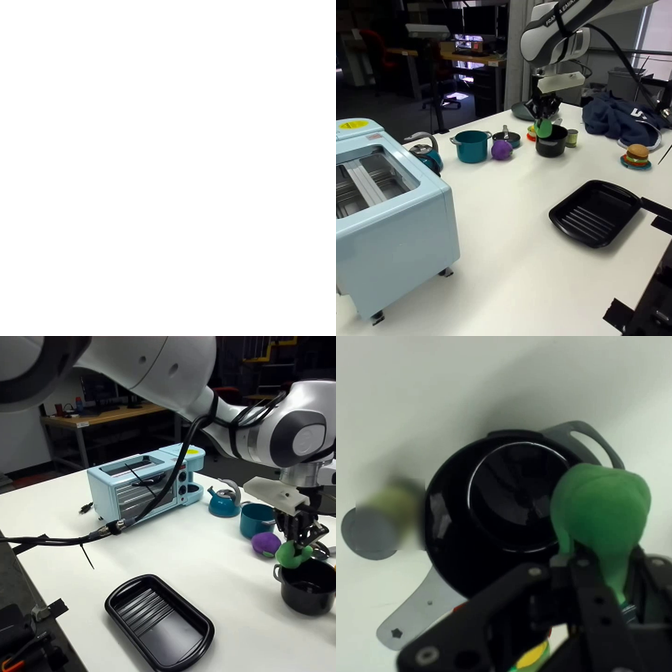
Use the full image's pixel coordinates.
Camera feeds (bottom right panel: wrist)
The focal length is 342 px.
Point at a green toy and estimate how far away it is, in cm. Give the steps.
Pixel: (602, 508)
Endpoints: (552, 523), (638, 543)
Apparent span = √((638 − 552)² + (543 − 523)²) = 88 px
Real span ≈ 4.2 cm
Depth = focal length × real span ÷ apparent span = 342 × 4.2 ÷ 88 = 16.3 cm
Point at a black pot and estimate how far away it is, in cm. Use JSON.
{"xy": [510, 508], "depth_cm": 28.6}
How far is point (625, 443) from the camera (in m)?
0.268
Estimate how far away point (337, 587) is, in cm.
34.6
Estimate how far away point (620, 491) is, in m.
0.150
